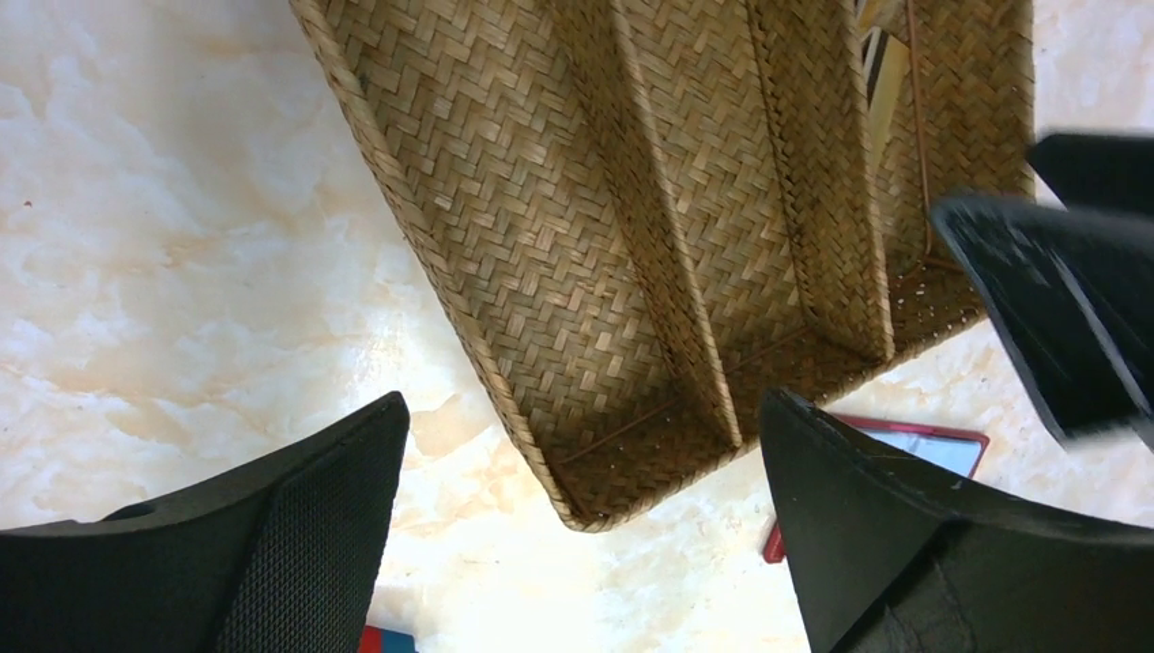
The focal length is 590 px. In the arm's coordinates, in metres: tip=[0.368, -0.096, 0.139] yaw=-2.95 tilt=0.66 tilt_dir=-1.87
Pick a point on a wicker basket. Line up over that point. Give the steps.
Wicker basket: at (679, 255)
Going straight down, the gripper lands at: (491, 294)
Offset right in the image ≈ 0.060 m
Offset up in the image ≈ 0.024 m
Image right, in the arm's axes = (cos(yaw), sin(yaw)) = (cos(-2.95), sin(-2.95)) = (-0.982, -0.190)
Image up, in the arm's axes = (-sin(yaw), cos(yaw)) = (0.190, -0.982)
Move = offset right * image right + offset up * image up = 0.060 * (-0.982, -0.190) + 0.024 * (0.190, -0.982) = (-0.054, -0.035) m
Target = tip + move = (0.368, -0.096) + (-0.054, -0.035) = (0.314, -0.131) m
Distance to move = sqrt((-0.054)^2 + (-0.035)^2) = 0.064 m
Lined up already (within 0.02 m)? 0.064 >= 0.02, so no
